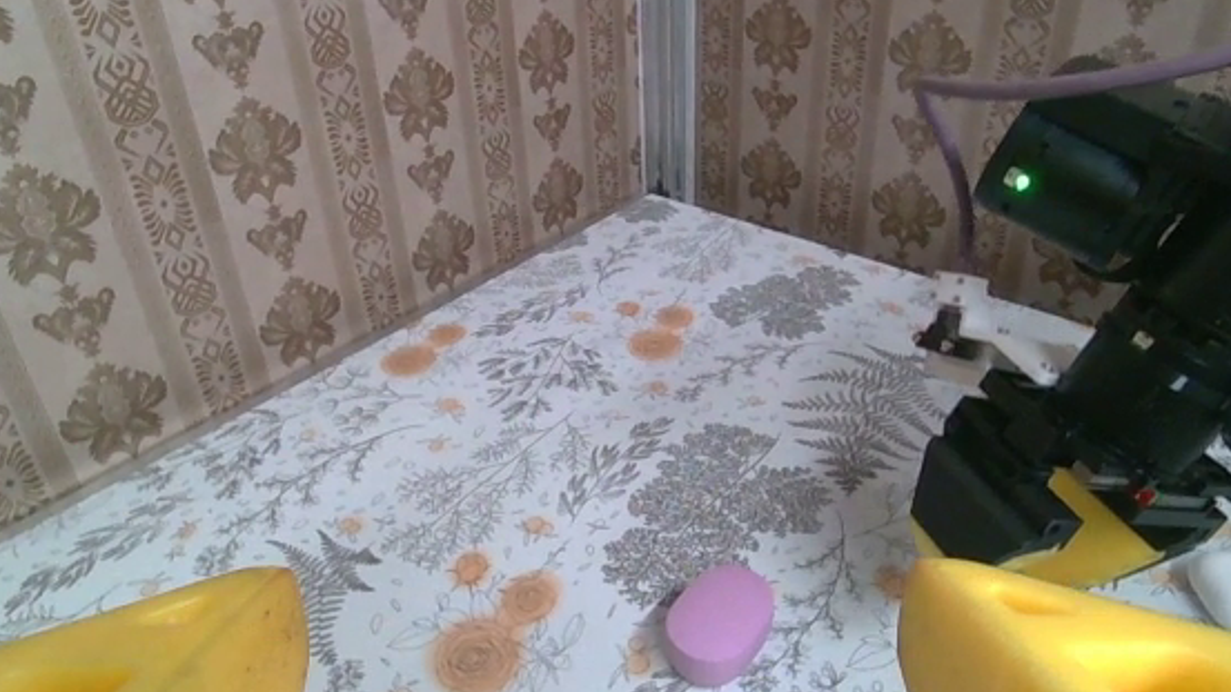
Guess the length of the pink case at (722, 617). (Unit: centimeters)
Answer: 5.9 cm
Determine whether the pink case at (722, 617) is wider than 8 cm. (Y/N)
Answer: N
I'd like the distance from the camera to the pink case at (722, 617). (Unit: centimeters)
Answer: 40.2 cm
